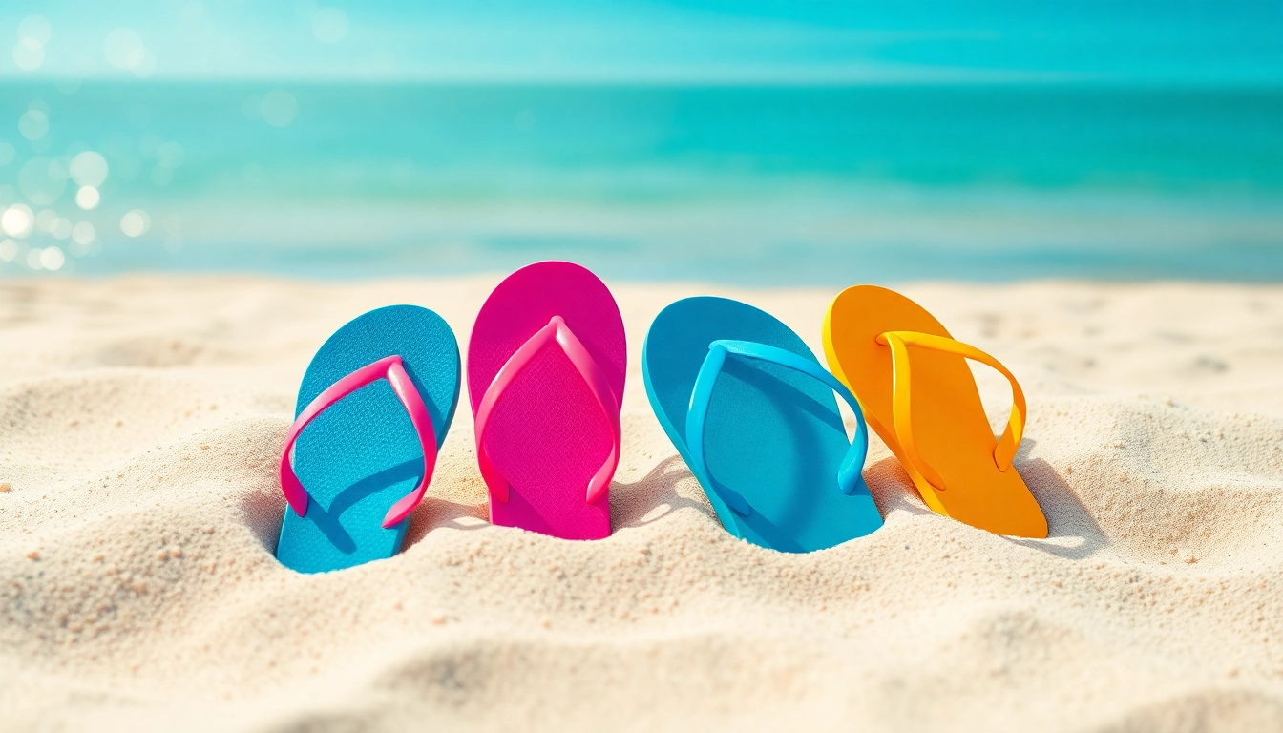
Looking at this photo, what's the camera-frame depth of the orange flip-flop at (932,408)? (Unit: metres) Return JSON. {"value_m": 0.787}
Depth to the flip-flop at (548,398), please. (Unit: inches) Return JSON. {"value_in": 29.8}
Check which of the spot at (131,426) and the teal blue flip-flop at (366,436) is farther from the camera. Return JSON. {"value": "spot at (131,426)"}
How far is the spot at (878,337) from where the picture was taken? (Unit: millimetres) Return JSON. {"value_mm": 787}
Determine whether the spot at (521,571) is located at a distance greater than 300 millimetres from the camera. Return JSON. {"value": true}
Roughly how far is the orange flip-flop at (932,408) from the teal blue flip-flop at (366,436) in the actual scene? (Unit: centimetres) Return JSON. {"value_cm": 37.1}
